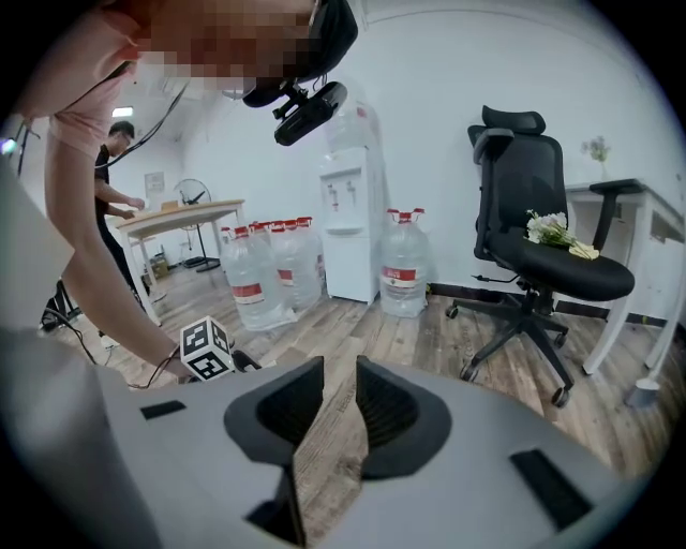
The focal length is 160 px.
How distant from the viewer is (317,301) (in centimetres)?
101.6

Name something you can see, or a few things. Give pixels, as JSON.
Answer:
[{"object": "desk", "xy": [632, 214]}]

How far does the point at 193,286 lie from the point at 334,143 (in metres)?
1.988

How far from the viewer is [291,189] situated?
3.903ft

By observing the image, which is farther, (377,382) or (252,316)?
(252,316)

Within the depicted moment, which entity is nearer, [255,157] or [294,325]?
[294,325]

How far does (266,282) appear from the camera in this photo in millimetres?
755

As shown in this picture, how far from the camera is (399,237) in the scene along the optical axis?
74.8cm

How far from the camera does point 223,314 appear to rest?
91.2 centimetres

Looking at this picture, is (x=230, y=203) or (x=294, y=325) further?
(x=230, y=203)

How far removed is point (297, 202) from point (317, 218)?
0.854 ft

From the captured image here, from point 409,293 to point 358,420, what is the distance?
605mm

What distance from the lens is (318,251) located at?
99.1cm

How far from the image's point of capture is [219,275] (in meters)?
1.778

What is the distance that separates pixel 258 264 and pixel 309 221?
50.4 cm

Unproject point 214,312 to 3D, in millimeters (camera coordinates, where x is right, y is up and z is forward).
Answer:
(-885, -236, 942)

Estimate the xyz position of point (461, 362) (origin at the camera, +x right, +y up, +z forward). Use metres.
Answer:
(0.451, -0.318, 0.485)

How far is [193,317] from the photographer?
2.870 ft
